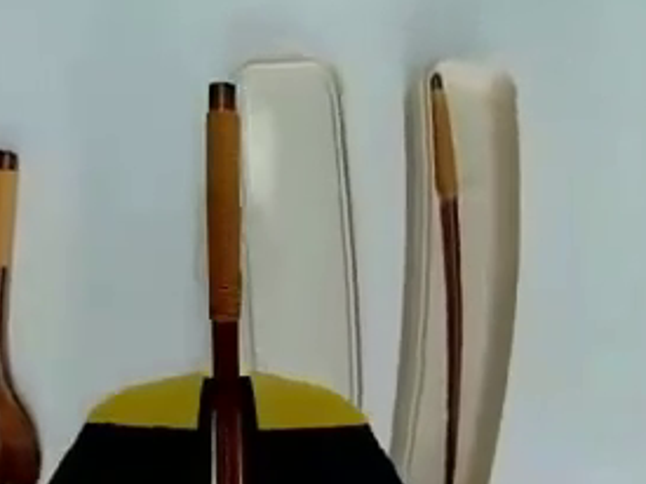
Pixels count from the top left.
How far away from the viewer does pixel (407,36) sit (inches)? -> It's 9.4 inches away.
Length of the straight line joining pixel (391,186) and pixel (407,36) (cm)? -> Just about 7.8 centimetres.
